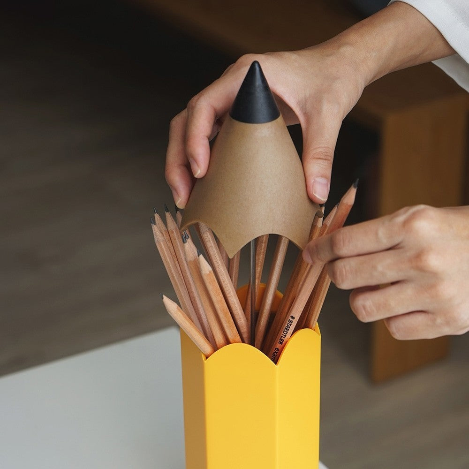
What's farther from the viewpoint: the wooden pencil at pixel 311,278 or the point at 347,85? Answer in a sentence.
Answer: Between the point at 347,85 and the wooden pencil at pixel 311,278, the one that lies farther from the camera is the point at 347,85.
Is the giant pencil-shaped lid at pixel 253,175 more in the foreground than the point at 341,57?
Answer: yes
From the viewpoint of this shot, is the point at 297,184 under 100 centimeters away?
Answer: yes
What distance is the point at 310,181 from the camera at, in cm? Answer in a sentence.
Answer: Seen from the camera, the point at 310,181 lies at a depth of 75.5 centimeters.
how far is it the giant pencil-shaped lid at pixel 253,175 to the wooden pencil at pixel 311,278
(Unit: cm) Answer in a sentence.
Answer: Measured point to point, the giant pencil-shaped lid at pixel 253,175 and the wooden pencil at pixel 311,278 are 7.9 centimeters apart.
